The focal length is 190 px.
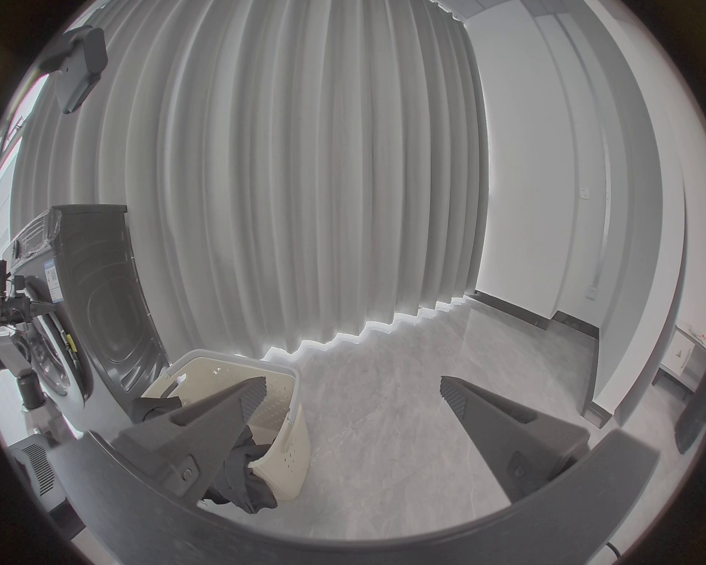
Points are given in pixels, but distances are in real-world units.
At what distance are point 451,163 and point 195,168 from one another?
142.1 cm

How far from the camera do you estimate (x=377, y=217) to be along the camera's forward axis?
39.59 inches

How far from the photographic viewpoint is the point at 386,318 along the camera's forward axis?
1203 mm

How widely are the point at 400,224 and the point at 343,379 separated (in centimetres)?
83.7

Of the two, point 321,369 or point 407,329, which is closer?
point 321,369

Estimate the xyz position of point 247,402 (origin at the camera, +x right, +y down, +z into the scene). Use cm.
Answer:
(-5.6, 6.4, 8.3)

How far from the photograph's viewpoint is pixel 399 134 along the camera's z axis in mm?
829

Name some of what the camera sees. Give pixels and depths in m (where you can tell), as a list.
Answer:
- basket [287,434]: 0.282 m
- clothes [243,486]

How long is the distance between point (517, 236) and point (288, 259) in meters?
1.61

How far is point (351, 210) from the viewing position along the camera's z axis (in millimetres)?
879

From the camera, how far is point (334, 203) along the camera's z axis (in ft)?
2.78

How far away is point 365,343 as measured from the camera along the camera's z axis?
108.0 centimetres

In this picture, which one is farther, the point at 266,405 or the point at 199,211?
the point at 199,211

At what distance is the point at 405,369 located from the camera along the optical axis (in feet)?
2.83

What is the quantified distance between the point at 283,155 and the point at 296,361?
96.6cm

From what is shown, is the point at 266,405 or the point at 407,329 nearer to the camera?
the point at 266,405

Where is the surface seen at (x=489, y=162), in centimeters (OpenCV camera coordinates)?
(113.8, -100.1, 122.3)

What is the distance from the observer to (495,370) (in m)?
0.78
